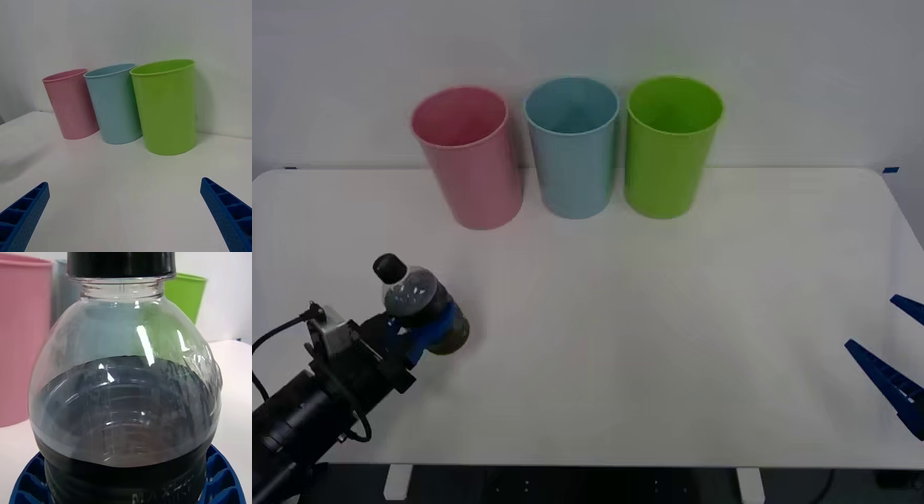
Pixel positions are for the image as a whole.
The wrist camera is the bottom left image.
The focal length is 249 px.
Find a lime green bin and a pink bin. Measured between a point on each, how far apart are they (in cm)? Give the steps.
Lime green bin: at (188, 294), depth ≈ 49.9 cm
Pink bin: at (7, 339), depth ≈ 30.3 cm
Difference in the image plane ≈ 28.8 cm
Depth difference = 49.9 - 30.3 = 19.6 cm
Straight-line distance = √(difference in the image plane² + depth difference²) = √(28.8² + 19.6²) = 34.8 cm
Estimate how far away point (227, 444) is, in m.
0.37
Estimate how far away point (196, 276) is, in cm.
60.3
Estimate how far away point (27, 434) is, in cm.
34.3
